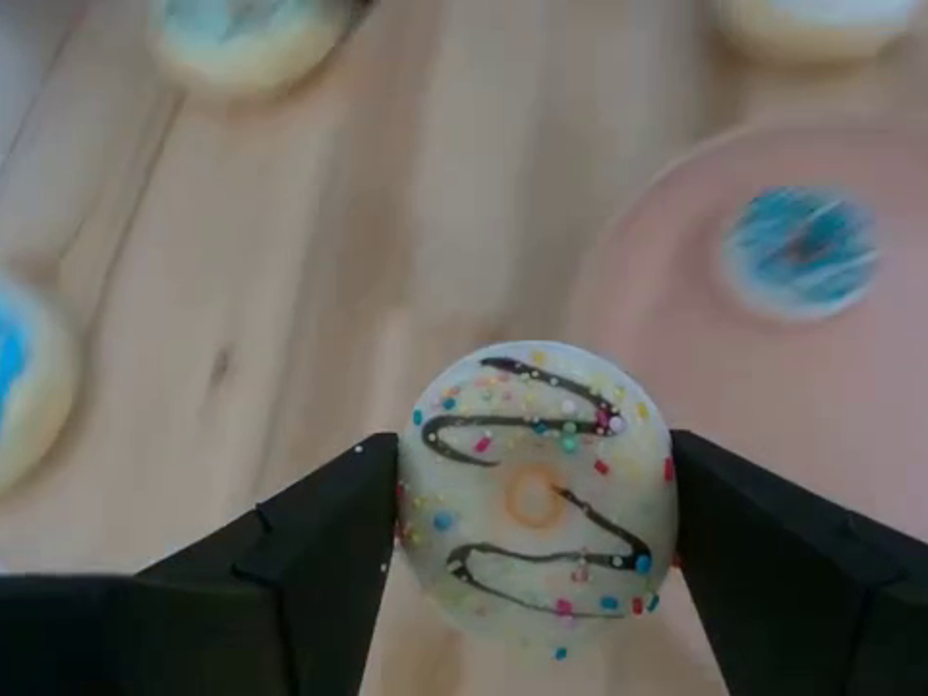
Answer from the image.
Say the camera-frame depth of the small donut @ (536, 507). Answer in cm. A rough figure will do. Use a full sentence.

The range from the camera to the small donut @ (536, 507) is 9 centimeters.

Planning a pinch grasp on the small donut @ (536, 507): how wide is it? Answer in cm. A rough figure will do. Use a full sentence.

The physical width of the small donut @ (536, 507) comes out to 4 centimeters.

